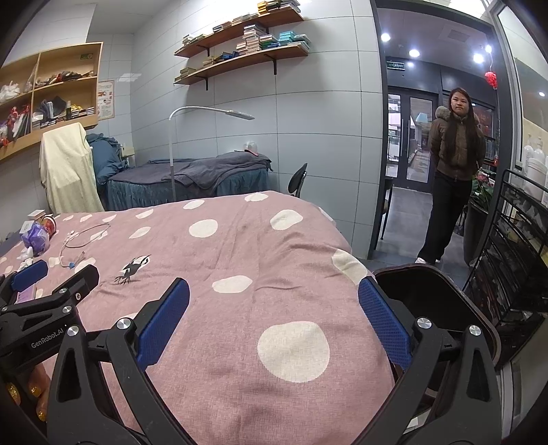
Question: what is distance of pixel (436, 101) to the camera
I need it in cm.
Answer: It's 279.1 cm away.

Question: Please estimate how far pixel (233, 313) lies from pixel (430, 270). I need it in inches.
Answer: I'd say 16.4 in.

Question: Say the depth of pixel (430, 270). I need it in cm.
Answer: I'd say 36.4 cm.

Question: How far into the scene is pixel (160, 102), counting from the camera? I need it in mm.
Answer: The depth is 1888 mm.

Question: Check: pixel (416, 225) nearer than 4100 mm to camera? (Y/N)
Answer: Y

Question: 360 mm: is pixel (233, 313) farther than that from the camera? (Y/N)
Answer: N

